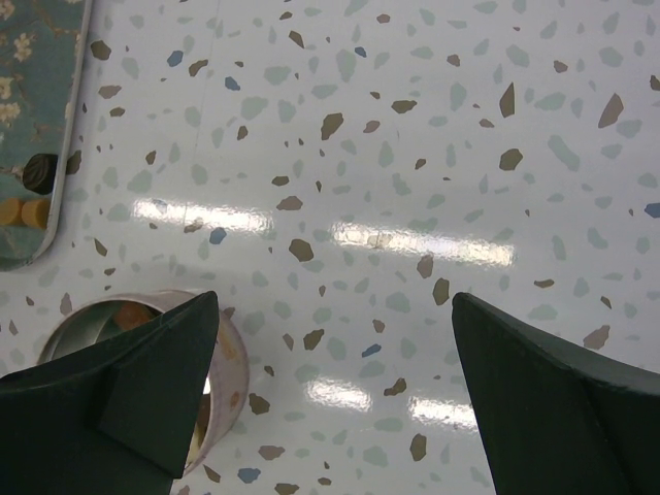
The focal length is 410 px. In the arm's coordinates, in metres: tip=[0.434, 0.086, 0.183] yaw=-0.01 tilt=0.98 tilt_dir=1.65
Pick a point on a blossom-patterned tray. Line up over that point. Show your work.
Blossom-patterned tray: pixel (42, 31)
Where the gripper would land: (365, 297)
Offset right in the image: about -0.278 m
Offset up in the image: about 0.231 m
Image right, in the arm's axes = (cos(yaw), sin(yaw)) = (cos(-0.01), sin(-0.01)) = (1.000, -0.010)
Image up, in the arm's axes = (-sin(yaw), cos(yaw)) = (0.010, 1.000)
Move = offset right * image right + offset up * image up = -0.278 * (1.000, -0.010) + 0.231 * (0.010, 1.000) = (-0.276, 0.234) m
Target = tip + move = (0.434, 0.086) + (-0.276, 0.234) = (0.158, 0.320) m
Distance to move = sqrt((-0.276)^2 + 0.234^2) = 0.362 m
Lined up before moving (within 0.02 m)? 0.362 >= 0.02, so no
